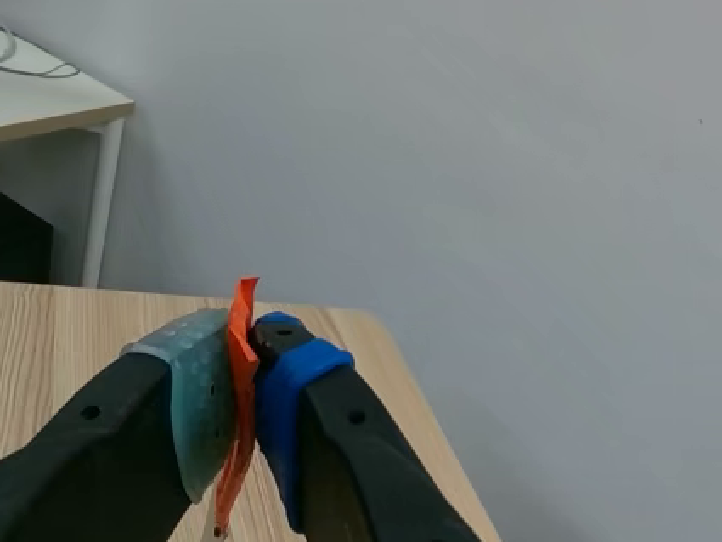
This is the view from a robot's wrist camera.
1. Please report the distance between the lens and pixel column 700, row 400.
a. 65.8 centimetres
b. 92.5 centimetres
b
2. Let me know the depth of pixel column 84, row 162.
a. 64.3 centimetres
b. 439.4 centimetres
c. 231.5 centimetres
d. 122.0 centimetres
d
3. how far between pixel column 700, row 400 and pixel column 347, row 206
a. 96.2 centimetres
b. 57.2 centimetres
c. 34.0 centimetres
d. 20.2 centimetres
b
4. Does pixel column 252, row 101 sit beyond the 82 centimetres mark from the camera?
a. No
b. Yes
b
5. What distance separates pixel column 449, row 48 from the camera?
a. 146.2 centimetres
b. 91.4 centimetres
b
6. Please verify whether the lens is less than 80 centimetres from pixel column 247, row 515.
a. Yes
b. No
a
